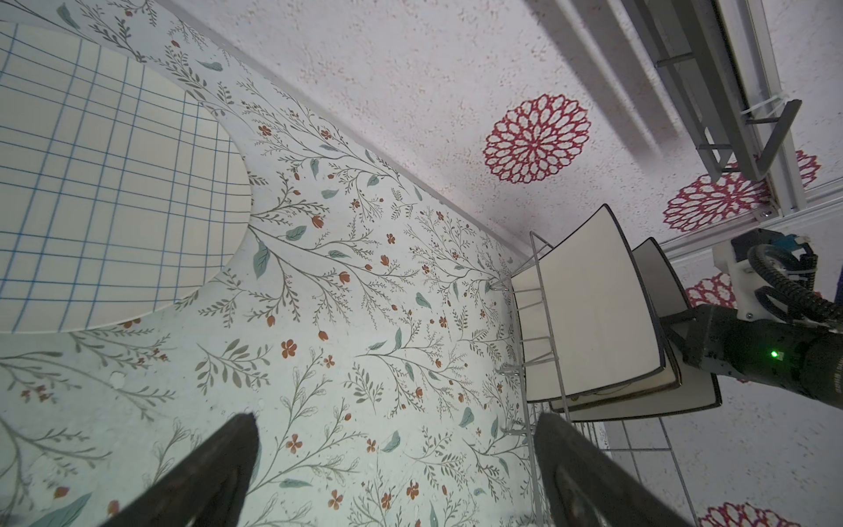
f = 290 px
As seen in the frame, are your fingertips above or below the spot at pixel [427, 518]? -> above
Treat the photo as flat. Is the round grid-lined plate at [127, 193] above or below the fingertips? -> above
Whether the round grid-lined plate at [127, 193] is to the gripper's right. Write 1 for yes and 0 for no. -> 0
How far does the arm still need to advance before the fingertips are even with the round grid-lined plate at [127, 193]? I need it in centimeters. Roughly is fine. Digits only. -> 20
